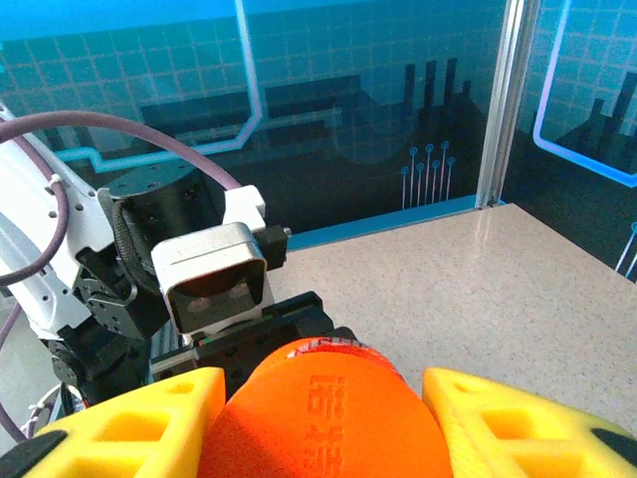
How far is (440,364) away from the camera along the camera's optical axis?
0.517 m

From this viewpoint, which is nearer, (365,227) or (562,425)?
(562,425)

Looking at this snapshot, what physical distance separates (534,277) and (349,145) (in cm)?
40.7

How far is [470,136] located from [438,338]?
1.579 feet

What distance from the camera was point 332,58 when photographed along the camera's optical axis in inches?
26.36

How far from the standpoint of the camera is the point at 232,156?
0.710 meters

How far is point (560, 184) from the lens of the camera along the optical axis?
72.4 cm

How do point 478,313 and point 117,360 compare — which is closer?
point 117,360

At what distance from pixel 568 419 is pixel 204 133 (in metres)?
0.692

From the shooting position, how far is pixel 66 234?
28.8 cm

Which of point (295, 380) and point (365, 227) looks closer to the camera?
point (295, 380)

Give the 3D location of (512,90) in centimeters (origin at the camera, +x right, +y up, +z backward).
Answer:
(38.2, 30.4, -76.8)

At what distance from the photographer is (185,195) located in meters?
0.232

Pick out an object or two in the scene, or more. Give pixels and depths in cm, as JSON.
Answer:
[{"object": "orange cap", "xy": [328, 418], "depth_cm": 7.4}]

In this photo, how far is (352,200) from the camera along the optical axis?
32.82 inches

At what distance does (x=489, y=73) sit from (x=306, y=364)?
2.781ft

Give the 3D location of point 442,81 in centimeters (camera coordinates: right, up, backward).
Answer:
(23.6, 31.2, -74.8)

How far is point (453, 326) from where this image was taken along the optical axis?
1.880 ft
